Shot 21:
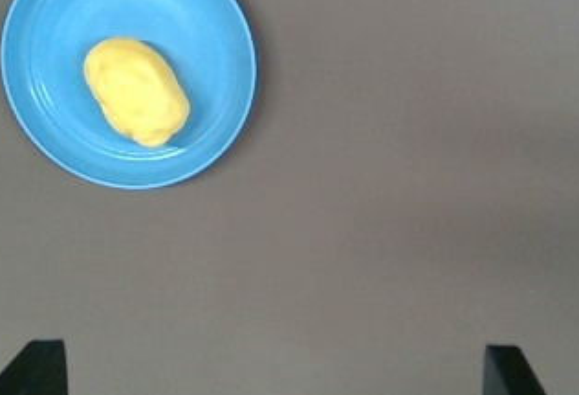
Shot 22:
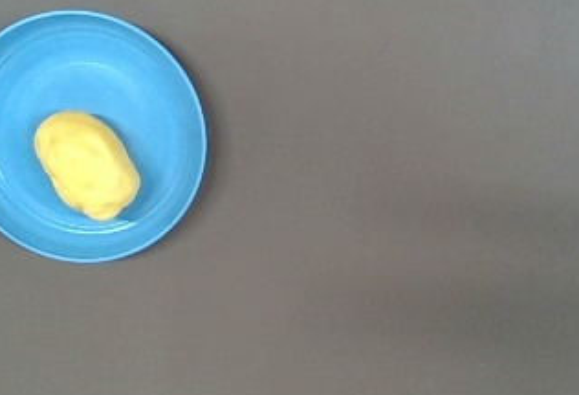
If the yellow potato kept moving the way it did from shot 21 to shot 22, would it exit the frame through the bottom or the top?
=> the bottom
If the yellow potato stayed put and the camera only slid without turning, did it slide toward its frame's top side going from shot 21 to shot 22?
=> yes
